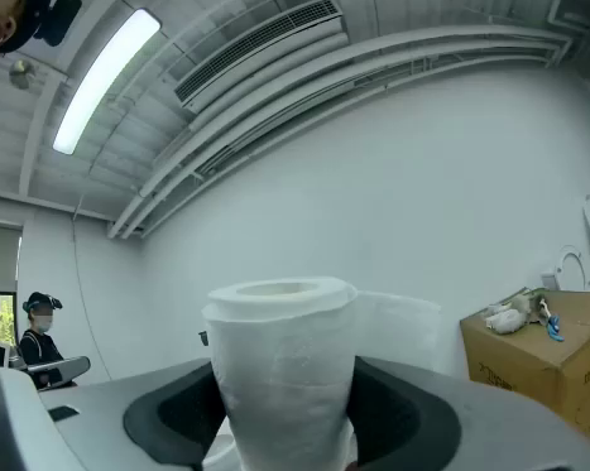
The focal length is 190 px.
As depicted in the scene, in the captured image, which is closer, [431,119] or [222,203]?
[431,119]

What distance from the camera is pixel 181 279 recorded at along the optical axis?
1921 mm

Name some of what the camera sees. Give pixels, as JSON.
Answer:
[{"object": "roll", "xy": [278, 341]}]

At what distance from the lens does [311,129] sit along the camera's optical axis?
5.485 feet

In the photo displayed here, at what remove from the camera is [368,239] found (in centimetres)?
133.5

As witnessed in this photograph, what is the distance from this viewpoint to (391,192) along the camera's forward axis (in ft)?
4.394

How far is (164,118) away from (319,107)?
4.780ft

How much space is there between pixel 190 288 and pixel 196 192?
1.061 m

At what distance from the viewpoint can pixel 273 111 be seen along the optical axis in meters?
1.448

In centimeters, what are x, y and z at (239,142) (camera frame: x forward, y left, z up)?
(172.5, 52.2, 91.2)

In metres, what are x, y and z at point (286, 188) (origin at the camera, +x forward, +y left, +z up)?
(1.646, 0.074, 0.408)

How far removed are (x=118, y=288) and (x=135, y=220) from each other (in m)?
0.909

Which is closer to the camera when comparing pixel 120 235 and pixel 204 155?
pixel 204 155

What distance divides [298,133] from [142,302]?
9.198 ft

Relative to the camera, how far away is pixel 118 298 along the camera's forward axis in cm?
173.3

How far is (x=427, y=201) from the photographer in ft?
4.058

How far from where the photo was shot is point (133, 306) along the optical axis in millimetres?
1875
